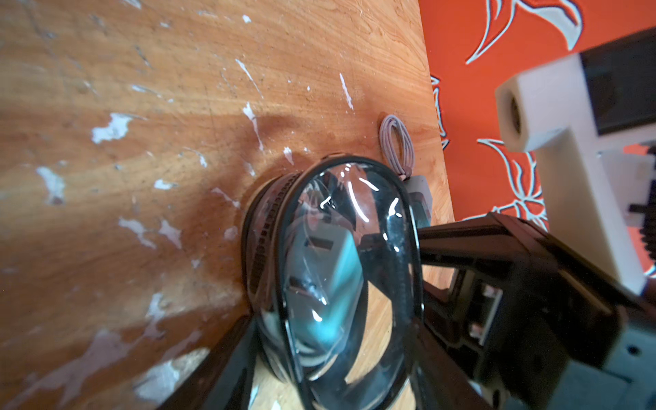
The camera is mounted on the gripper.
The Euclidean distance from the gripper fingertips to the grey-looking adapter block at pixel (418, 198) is 17.2 cm.
